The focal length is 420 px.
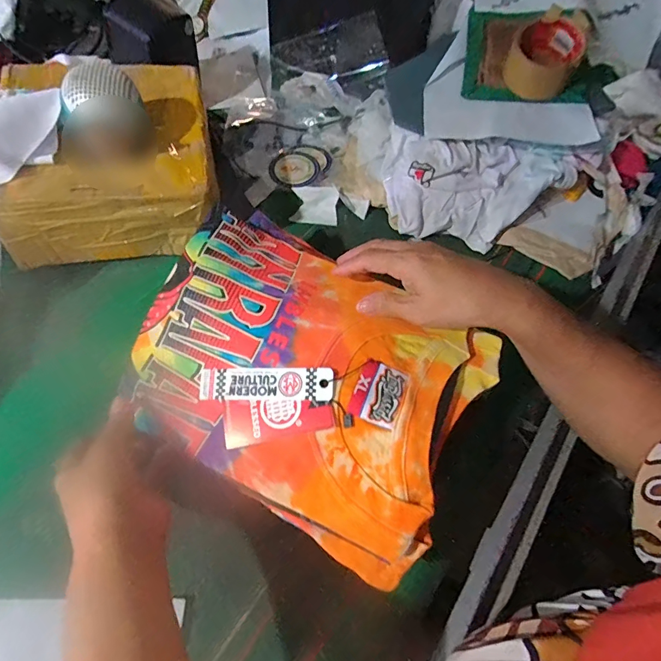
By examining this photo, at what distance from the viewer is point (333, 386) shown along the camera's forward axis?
0.33m

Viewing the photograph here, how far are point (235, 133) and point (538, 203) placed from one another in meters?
0.45

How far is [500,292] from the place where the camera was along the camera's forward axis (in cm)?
32.1

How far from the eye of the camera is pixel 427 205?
0.55 metres

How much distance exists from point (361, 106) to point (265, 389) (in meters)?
0.50

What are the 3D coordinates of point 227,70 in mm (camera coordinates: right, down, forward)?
(-179, -451, 736)

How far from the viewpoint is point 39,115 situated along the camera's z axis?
41.9 centimetres

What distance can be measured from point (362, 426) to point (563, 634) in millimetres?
172

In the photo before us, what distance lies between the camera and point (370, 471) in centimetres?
32.0

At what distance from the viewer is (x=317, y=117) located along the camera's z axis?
0.67 m

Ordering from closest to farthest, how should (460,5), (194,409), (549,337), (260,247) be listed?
(549,337) < (194,409) < (260,247) < (460,5)

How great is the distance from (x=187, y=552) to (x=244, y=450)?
115mm

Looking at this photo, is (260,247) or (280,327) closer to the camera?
(280,327)

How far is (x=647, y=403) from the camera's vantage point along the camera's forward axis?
312 mm

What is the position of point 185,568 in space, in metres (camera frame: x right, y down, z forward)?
(-0.123, 0.201, 0.358)

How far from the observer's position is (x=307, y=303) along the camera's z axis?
372mm

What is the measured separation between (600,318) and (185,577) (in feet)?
1.92

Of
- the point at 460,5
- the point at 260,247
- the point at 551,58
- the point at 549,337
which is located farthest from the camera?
the point at 460,5

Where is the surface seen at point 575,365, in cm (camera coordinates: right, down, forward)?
(18.5, 2.7, 32.0)

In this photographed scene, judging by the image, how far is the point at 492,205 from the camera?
0.55 m

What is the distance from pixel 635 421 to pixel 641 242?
420mm

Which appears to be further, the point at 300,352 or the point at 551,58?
the point at 551,58

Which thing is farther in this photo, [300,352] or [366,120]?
[366,120]
